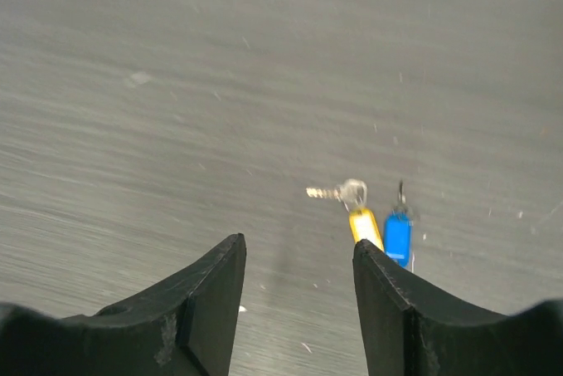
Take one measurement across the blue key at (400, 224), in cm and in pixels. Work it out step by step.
Real size ≈ 2.3 cm
Edges: (384, 223), (411, 225)
Size in the image = √((411 - 384)² + (225 - 223)²) = 27 px
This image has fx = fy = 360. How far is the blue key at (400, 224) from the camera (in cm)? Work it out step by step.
Distance = focal length × real size / size in the image = 360 × 2.3 / 27 = 30.7 cm
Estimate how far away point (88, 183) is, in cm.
32.3
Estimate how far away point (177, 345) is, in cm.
7.1
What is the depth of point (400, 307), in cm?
7.7
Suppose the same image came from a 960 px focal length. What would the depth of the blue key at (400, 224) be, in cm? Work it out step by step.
Distance = focal length × real size / size in the image = 960 × 2.3 / 27 = 81.8 cm
